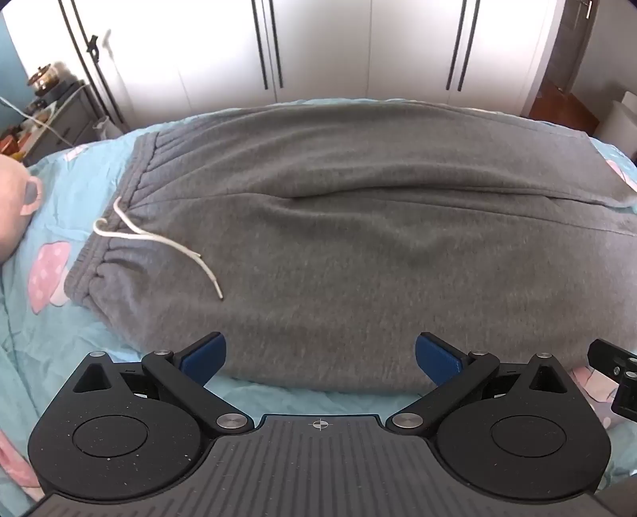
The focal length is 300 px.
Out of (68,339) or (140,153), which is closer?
(68,339)

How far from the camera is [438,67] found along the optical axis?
3.360 feet

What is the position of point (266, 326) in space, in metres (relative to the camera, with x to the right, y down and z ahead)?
(-0.051, 0.061, 0.285)

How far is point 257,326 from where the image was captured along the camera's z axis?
285 mm

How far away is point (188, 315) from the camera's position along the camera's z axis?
29.4cm

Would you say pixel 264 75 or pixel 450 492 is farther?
pixel 264 75

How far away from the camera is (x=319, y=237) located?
317 mm

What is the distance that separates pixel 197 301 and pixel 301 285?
0.378 feet

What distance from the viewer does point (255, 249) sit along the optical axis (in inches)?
12.78

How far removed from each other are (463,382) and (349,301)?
8.63 inches

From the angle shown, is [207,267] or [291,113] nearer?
[207,267]

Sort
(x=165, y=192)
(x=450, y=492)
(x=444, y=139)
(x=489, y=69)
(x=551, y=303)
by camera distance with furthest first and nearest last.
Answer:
(x=489, y=69), (x=444, y=139), (x=165, y=192), (x=551, y=303), (x=450, y=492)

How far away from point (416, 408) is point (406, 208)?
0.927ft

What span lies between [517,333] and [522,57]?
1.410 m

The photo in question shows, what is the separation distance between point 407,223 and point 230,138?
287 mm

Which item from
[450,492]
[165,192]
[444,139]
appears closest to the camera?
[450,492]

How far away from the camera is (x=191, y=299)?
30.3 centimetres

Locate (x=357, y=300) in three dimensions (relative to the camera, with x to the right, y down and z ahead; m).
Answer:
(0.038, 0.037, 0.292)

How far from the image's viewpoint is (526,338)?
0.852ft

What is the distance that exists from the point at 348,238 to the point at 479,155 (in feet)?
0.933

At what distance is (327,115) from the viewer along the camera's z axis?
1.443 ft

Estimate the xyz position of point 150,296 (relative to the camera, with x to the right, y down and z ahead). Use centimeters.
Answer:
(-19.7, 3.8, 30.6)

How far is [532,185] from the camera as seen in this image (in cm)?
34.0
